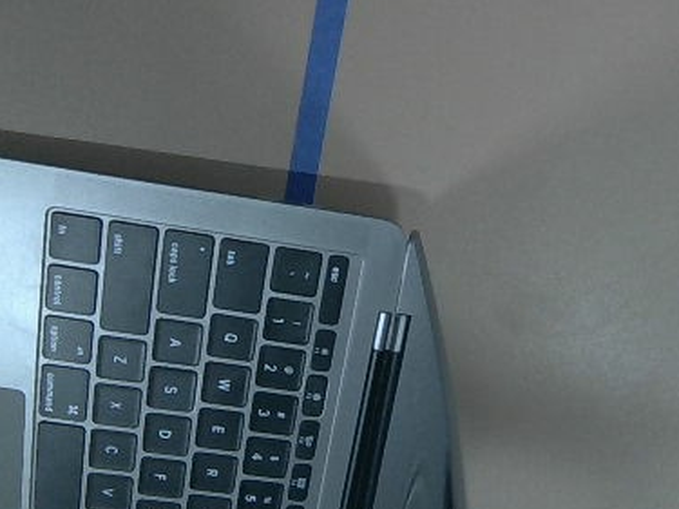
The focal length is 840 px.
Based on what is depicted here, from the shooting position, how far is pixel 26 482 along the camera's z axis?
12.47 inches

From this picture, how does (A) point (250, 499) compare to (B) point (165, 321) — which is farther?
(A) point (250, 499)

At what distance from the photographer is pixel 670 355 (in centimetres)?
32.2

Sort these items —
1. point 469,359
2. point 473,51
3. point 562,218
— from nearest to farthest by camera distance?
point 473,51 → point 562,218 → point 469,359

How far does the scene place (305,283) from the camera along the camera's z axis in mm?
290

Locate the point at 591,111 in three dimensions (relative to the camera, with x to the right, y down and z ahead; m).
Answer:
(0.088, -0.050, 0.286)

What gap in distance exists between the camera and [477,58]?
10.98 inches

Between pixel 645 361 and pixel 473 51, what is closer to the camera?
pixel 473 51

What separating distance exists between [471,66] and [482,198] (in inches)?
1.87

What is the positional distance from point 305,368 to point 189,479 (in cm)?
6.1

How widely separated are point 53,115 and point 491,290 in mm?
165

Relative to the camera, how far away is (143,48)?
0.277 metres

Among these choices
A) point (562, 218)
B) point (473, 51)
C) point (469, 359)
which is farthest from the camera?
point (469, 359)

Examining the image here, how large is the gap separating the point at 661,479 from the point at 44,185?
264mm

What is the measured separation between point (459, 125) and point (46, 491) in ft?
0.654

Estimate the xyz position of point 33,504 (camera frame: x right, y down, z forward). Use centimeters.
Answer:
(-11.1, 9.1, 32.0)

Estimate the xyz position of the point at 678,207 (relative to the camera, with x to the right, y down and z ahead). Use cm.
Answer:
(12.4, -1.7, 29.9)

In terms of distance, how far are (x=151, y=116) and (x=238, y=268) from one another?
59 mm

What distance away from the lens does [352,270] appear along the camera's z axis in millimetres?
290

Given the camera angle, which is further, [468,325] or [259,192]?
[468,325]

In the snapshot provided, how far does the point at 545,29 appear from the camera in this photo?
0.903ft

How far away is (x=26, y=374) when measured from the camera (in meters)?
0.300

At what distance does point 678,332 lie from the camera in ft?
1.044
